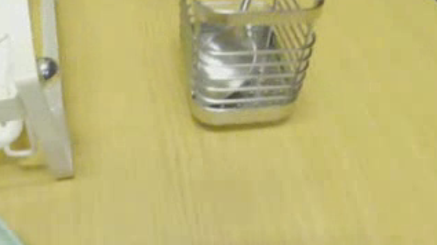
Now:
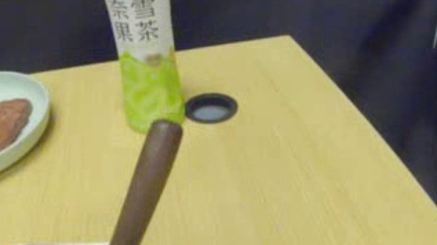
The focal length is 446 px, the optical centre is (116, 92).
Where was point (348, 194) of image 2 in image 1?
out of view
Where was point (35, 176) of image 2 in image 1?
out of view
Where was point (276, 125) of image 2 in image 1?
out of view
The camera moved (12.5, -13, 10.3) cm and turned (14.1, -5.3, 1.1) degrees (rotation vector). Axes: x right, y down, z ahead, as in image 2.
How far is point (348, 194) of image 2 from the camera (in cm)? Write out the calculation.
Match in image 1: out of view, so can't triangulate
Estimated depth ~ 30.7 cm
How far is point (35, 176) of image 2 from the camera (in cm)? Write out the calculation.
Match in image 1: out of view, so can't triangulate
Estimated depth ~ 40.2 cm
